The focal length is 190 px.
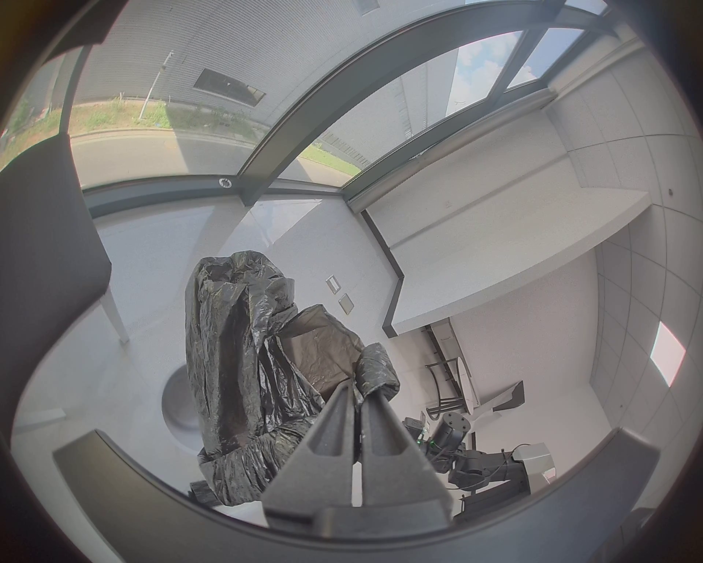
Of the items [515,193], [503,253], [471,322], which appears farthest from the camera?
[471,322]

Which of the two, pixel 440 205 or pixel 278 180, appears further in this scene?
pixel 440 205

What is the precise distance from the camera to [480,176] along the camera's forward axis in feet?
5.938

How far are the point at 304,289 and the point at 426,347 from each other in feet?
7.320

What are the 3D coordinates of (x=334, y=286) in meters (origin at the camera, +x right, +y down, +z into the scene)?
(-0.123, 0.029, 1.348)

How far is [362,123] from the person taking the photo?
1052 millimetres

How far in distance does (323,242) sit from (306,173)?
1.913 ft

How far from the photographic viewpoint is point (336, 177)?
1780 mm

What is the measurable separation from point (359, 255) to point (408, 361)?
1.230 metres

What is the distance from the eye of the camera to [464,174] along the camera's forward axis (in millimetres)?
1875

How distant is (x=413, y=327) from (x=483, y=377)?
7.784 feet

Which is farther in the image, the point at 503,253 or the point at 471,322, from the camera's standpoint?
the point at 471,322

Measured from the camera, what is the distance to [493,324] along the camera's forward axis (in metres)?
2.281

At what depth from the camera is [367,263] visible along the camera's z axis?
1.998 m

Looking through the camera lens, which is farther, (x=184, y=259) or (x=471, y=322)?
(x=471, y=322)

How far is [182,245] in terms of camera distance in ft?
1.916

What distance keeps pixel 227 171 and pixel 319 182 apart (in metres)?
1.028

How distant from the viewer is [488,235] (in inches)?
79.68

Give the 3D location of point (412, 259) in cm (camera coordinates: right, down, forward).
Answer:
(84.2, -31.7, 256.4)

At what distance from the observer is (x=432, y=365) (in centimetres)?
227.1

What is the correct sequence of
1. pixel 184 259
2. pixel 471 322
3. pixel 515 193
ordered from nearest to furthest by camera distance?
pixel 184 259
pixel 515 193
pixel 471 322

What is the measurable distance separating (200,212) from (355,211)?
187.0 centimetres

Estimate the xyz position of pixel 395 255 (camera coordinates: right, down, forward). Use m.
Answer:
(0.628, -0.380, 2.636)
